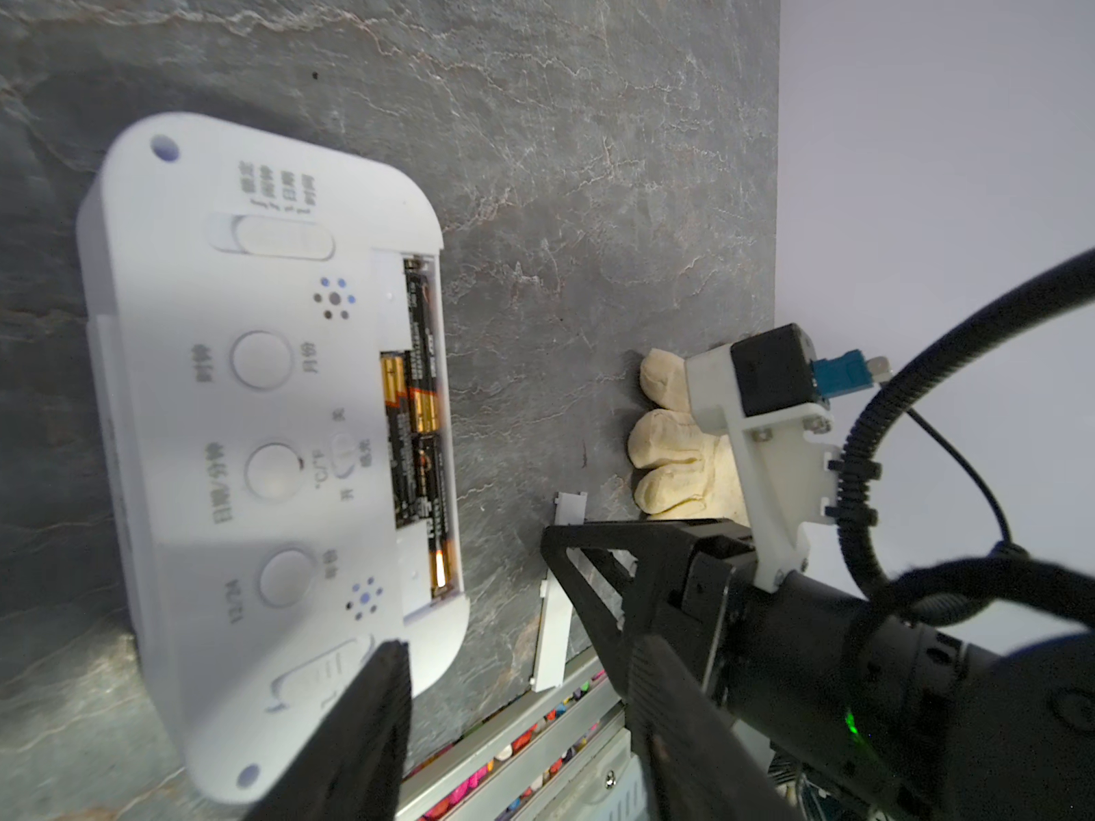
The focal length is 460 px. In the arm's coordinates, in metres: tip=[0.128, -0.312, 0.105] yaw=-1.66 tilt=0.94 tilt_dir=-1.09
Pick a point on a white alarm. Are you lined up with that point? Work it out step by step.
White alarm: at (248, 399)
Where the gripper would land if lowered straight down: (395, 607)
Gap right in the image ≈ -0.035 m
Gap up in the image ≈ 0.052 m
Image right, in the arm's axes = (cos(yaw), sin(yaw)) = (cos(-1.66), sin(-1.66)) = (-0.089, -0.996)
Image up, in the arm's axes = (-sin(yaw), cos(yaw)) = (0.996, -0.089)
Move = gap right × image right + gap up × image up = -0.035 × (-0.089, -0.996) + 0.052 × (0.996, -0.089) = (0.055, 0.030) m
Goal = tip + move = (0.128, -0.312) + (0.055, 0.030) = (0.183, -0.282) m
Length of the move = √(0.055² + 0.030²) = 0.063 m
Lined up (within 0.02 m)? 0.063 ≥ 0.02, so no
